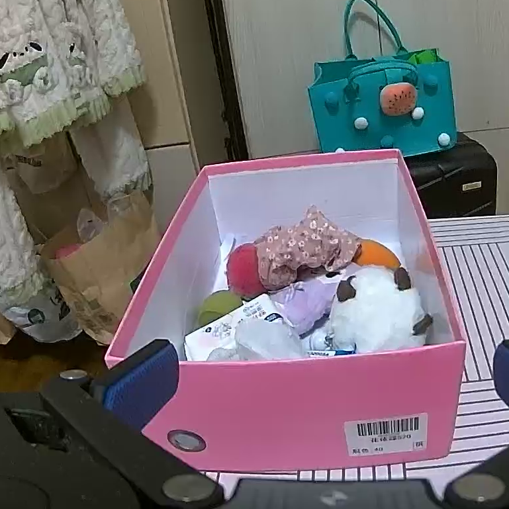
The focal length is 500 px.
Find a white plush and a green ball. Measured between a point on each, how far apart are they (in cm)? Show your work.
White plush: pixel (379, 309), depth ≈ 35.1 cm
Green ball: pixel (216, 306), depth ≈ 41.3 cm
Difference across the image ≈ 13.3 cm
Depth difference = 41.3 − 35.1 = 6.2 cm
Straight-line distance = √(difference across the image² + depth difference²) = √(13.3² + 6.2²) = 14.7 cm
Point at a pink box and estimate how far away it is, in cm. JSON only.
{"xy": [298, 403], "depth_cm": 26.5}
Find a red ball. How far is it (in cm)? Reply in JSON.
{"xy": [245, 268], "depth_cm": 46.6}
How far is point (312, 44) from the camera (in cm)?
110.3
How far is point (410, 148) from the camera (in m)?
1.05
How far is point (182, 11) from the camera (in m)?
1.20
